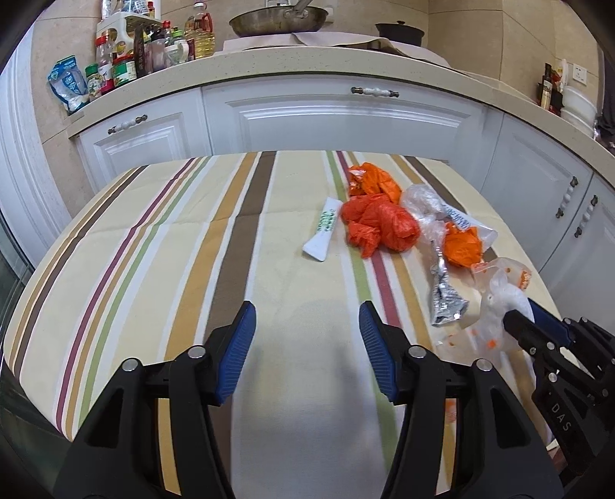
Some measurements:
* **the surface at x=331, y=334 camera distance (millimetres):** 170
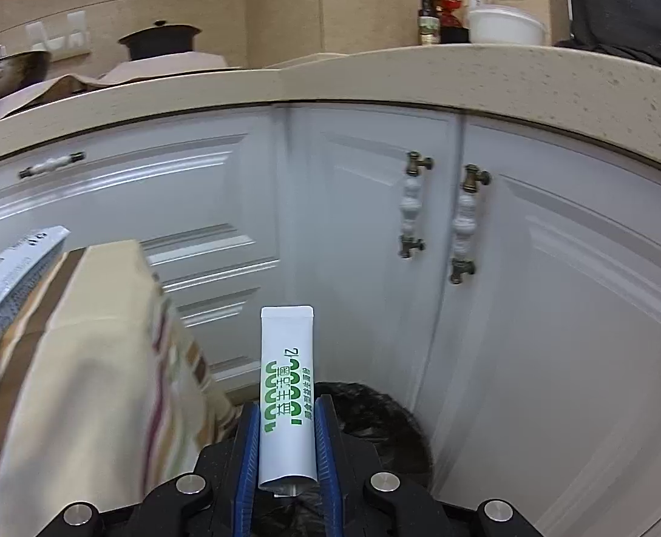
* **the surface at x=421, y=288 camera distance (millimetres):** 439
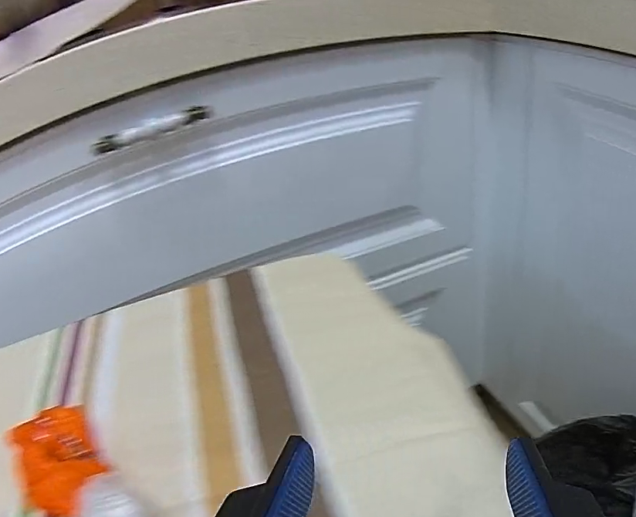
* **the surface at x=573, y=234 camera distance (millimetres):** 518
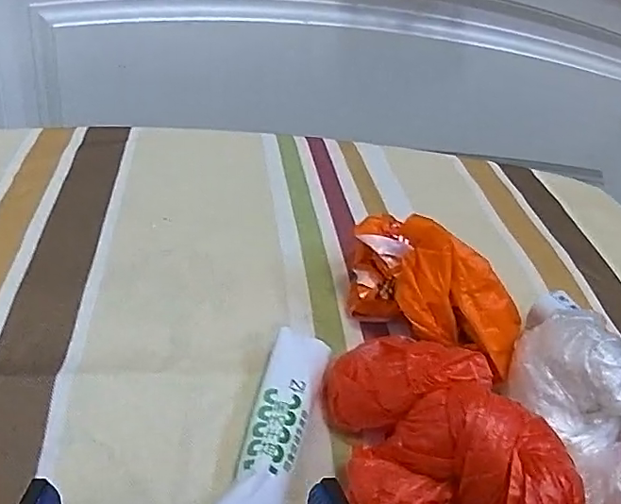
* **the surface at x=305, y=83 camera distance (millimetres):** 488
